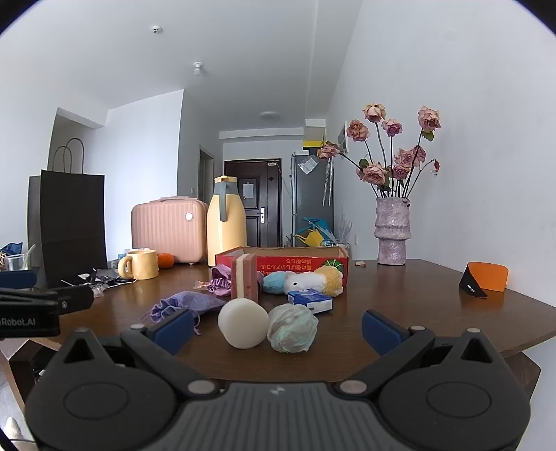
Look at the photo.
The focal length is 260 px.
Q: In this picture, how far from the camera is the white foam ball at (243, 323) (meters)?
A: About 0.291m from the camera.
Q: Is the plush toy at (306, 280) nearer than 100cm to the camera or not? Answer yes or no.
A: Yes
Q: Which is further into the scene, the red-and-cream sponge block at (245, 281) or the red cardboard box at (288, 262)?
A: It's the red cardboard box.
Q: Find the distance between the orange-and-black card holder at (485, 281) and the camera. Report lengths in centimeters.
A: Its depth is about 46.7cm.
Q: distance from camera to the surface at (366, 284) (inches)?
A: 23.6in, roughly.
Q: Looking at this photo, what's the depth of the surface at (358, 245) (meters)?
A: 2.117m from the camera.
